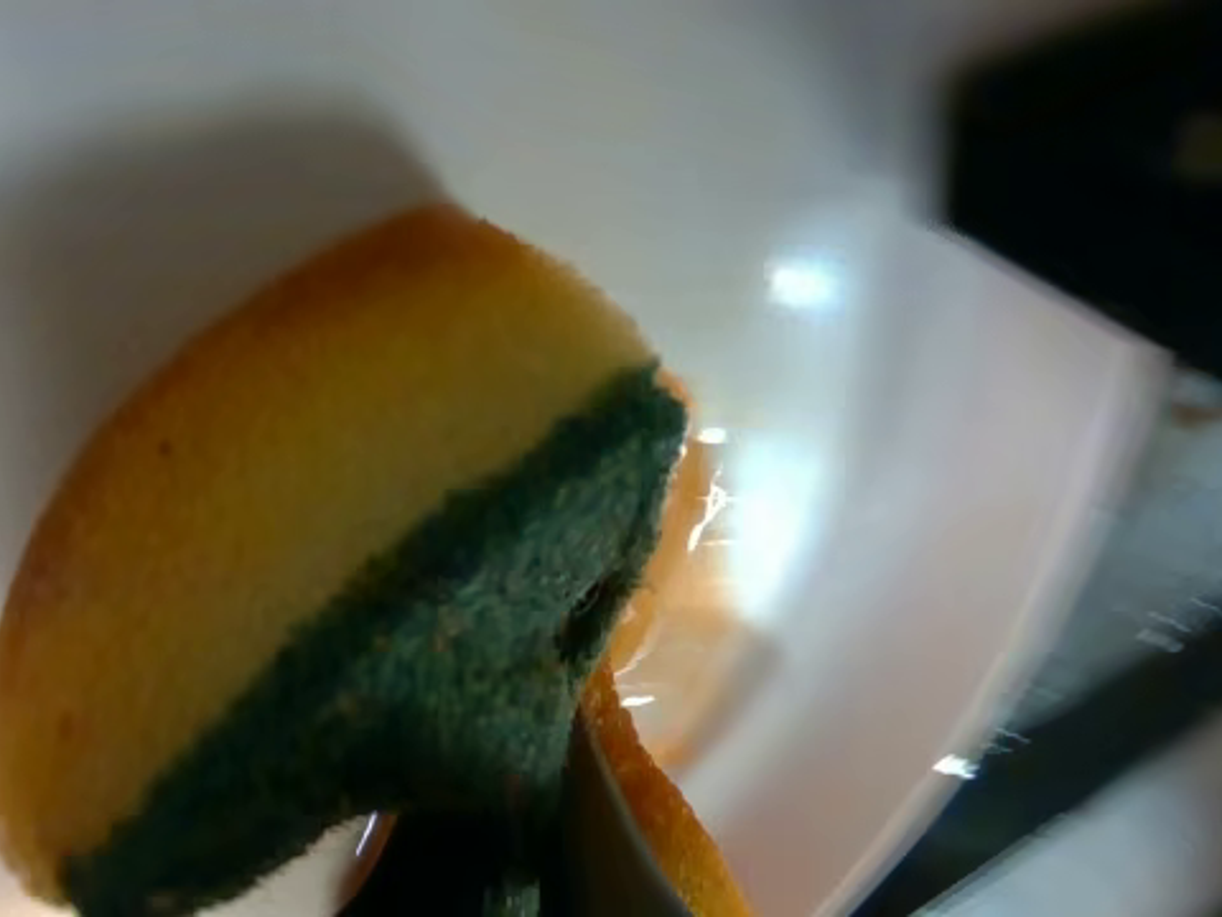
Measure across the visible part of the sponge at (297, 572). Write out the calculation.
Real size ≈ 5.0 cm
Edge pixels: (65, 482), (582, 683)
Apparent size = √((582 − 65)² + (683 − 482)²) = 555 px
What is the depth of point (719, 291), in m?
0.090
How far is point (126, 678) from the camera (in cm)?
6.8
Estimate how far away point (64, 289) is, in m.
0.066
